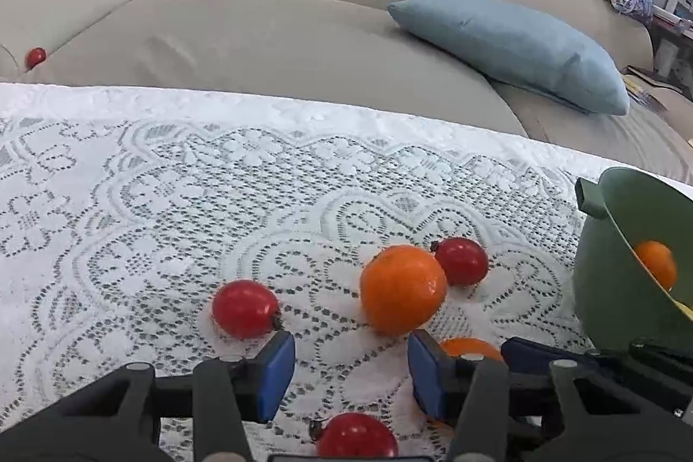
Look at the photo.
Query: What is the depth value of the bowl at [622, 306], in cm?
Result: about 19.8 cm
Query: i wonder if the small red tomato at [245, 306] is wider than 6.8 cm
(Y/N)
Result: N
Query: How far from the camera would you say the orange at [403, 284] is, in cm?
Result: about 19.9 cm
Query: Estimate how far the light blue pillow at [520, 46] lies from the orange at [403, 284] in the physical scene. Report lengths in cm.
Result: about 60.3 cm
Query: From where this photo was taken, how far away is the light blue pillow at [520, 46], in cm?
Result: about 62.1 cm
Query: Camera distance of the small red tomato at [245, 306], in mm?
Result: about 189 mm
